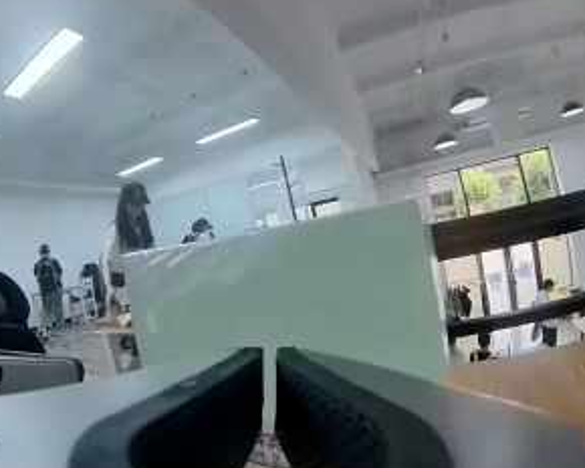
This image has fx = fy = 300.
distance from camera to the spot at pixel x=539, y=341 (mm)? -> Roughly 5217 millimeters
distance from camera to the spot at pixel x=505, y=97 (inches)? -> Roughly 222.1 inches
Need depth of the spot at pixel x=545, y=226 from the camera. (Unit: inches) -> Roughly 21.9 inches
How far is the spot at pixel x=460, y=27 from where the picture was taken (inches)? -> Roughly 148.3 inches
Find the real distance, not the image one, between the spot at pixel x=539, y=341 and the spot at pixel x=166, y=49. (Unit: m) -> Roughly 8.412 meters
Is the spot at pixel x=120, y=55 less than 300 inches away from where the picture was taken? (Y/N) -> Y
